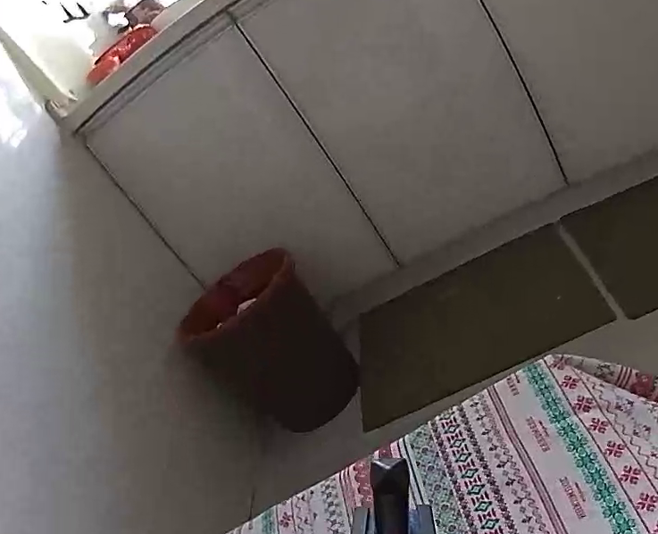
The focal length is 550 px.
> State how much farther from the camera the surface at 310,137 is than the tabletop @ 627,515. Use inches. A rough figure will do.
29 in
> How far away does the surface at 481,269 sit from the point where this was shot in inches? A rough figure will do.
46 in
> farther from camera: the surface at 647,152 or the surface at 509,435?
the surface at 647,152
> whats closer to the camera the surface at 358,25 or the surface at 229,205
the surface at 358,25
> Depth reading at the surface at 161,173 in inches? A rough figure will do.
43 in
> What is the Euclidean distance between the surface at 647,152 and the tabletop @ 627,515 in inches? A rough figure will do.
37 in
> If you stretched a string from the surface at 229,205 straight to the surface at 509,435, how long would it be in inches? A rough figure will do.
33 in
